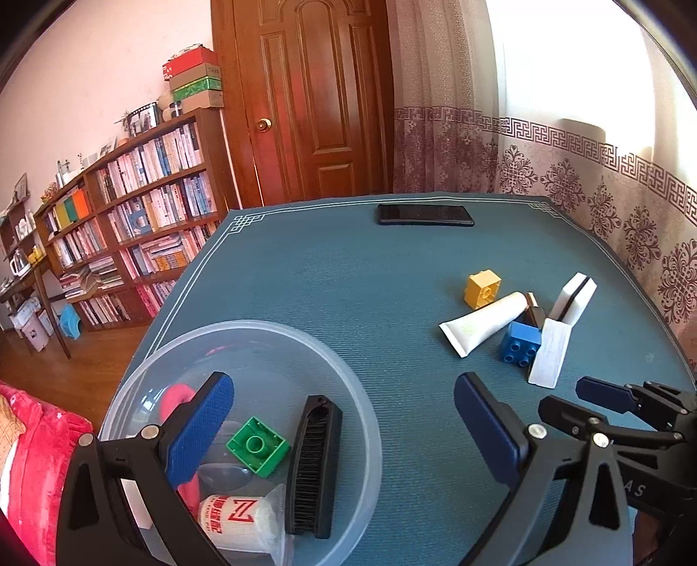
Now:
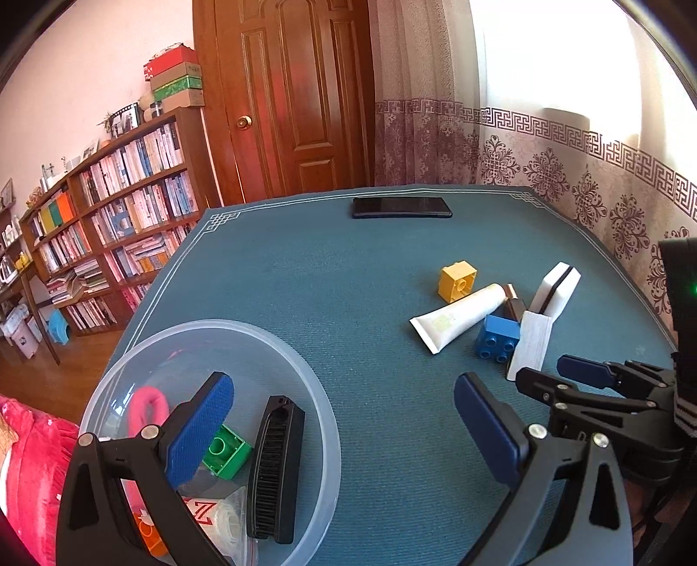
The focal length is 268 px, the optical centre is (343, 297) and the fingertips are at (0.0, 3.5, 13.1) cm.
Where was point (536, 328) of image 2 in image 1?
[556, 334]
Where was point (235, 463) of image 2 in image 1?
[274, 460]
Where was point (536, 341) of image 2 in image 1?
[556, 347]
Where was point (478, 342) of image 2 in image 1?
[502, 347]
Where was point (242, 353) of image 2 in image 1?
[277, 353]
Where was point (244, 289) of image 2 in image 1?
[274, 291]
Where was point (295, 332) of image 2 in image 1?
[328, 334]
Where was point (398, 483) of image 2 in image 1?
[431, 478]
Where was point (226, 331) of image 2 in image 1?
[260, 331]
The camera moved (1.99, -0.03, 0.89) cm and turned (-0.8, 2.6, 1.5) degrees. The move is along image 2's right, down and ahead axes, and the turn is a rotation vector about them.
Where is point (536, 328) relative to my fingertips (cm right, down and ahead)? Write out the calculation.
Same point in image 1: (556, 334)
Lens distortion: too large to triangulate
Estimated depth ≈ 17.4 cm
Right of the camera ≈ 15.6 cm
Down from the camera ≈ 2.5 cm
Offset = (right, down, depth) - fingertips = (15.6, 2.5, 17.4) - (0.0, 3.5, 13.1) = (15.6, -1.0, 4.3) cm
Between the fingers? no
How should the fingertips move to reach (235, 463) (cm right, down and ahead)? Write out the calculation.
Same point in image 1: (274, 460)
Lens distortion: too large to triangulate
Estimated depth ≈ 13.7 cm
Right of the camera ≈ -6.9 cm
Down from the camera ≈ 10.6 cm
Offset = (right, down, depth) - fingertips = (-6.9, 10.6, 13.7) - (0.0, 3.5, 13.1) = (-6.9, 7.1, 0.6) cm
Between the fingers? no
